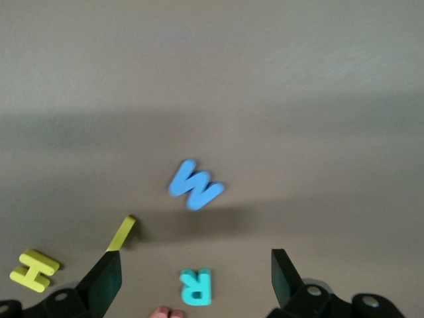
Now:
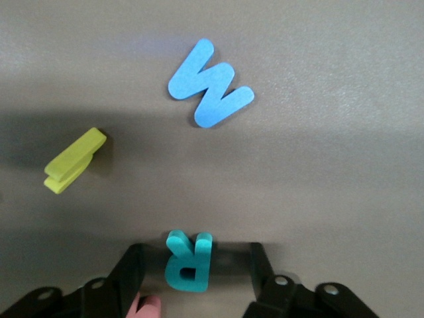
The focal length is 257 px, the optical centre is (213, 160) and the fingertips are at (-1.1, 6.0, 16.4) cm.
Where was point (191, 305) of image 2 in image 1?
[202, 312]
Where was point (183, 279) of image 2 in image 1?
[194, 299]
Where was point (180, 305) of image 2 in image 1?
[195, 314]
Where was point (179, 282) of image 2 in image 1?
[192, 300]
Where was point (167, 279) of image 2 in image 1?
[184, 300]
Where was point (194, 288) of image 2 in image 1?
[202, 303]
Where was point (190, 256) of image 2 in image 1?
[197, 284]
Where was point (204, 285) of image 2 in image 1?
[209, 300]
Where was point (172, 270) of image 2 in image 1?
[186, 294]
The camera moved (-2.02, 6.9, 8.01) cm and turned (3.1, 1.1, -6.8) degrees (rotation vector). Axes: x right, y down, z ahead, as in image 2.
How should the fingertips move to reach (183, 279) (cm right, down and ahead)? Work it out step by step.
Match in image 1: (194, 299)
Lens distortion: small
With the camera's turn undone = (194, 299) rotated by (-3.1, -1.1, 6.8) degrees = (171, 314)
Shift in y = 314 - 279 = 35 px
Pixels from centre = 314 - 160 = 154 px
Depth = (focal length * move down - pixels from centre * move ahead) / shift = (257 * 6.9 - 154 * 8.01) / 35 = (1773.3 - 1233.54) / 35 = 539.76 / 35 = 15.4 cm
Right of the camera = (x - centre x) * depth / focal length = (183 - 213) * 15.4 / 257 = -1.8 cm
Down from the camera = (y - centre y) * depth / focal length = (279 - 160) * 15.4 / 257 = 7.1 cm
Offset = (right, down, depth) - fingertips = (-1.8, 7.1, 15.4) - (-1.1, 6.0, 16.4) = (-0.7, 1.1, -1.0) cm
If I closed now, would that point be between the fingertips? maybe
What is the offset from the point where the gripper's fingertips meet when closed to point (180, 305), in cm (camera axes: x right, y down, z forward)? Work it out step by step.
Match in image 1: (195, 314)
Lens distortion: small
With the camera's turn undone = (195, 314) rotated by (-3.1, -1.1, 6.8) degrees = (170, 330)
Shift in y = 330 - 305 = 25 px
Pixels from centre = 330 - 160 = 170 px
Depth = (focal length * move down - pixels from centre * move ahead) / shift = (257 * 6.9 - 170 * 8.01) / 25 = (1773.3 - 1361.7) / 25 = 411.6 / 25 = 16.5 cm
Right of the camera = (x - centre x) * depth / focal length = (180 - 213) * 16.5 / 257 = -2.1 cm
Down from the camera = (y - centre y) * depth / focal length = (305 - 160) * 16.5 / 257 = 9.3 cm
Offset = (right, down, depth) - fingertips = (-2.1, 9.3, 16.5) - (-1.1, 6.0, 16.4) = (-1.0, 3.3, 0.1) cm
If I closed now, would that point be between the fingertips? no
